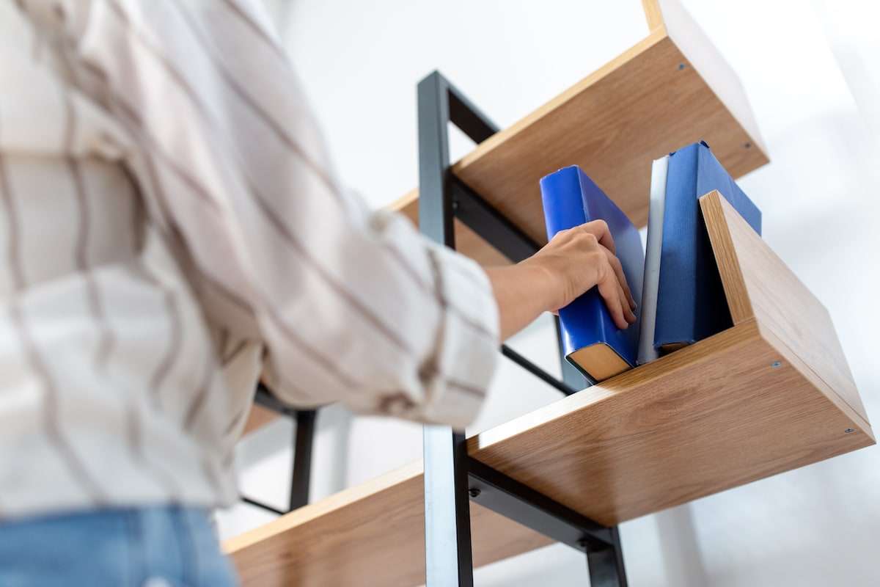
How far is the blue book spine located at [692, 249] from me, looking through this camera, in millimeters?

That's 1250 millimeters.

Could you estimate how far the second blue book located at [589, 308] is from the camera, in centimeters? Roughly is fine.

123 centimeters or so.

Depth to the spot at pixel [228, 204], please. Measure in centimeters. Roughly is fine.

About 88 centimeters.

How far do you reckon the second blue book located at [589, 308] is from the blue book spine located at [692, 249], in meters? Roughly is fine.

Roughly 0.13 meters in a straight line.

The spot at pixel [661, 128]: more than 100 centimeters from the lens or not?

Yes.

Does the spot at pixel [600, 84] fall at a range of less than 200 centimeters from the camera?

Yes.

